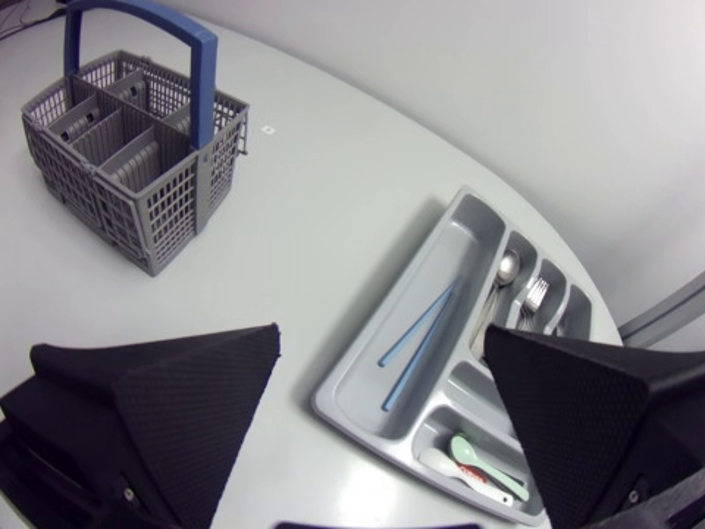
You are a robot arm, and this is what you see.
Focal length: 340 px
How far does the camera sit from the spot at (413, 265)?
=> The depth of the spot at (413, 265) is 0.34 m.
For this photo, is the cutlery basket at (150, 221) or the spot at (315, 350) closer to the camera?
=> Looking at the cutlery basket at (150, 221) and the spot at (315, 350), the camera sits closer to the cutlery basket at (150, 221).
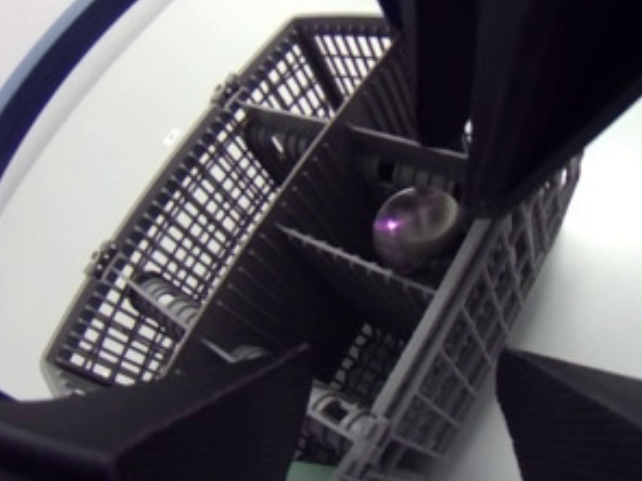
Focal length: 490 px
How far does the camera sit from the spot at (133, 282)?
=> The depth of the spot at (133, 282) is 0.22 m.
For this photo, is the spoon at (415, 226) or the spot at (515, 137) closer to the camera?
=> Looking at the spoon at (415, 226) and the spot at (515, 137), the camera sits closer to the spot at (515, 137).
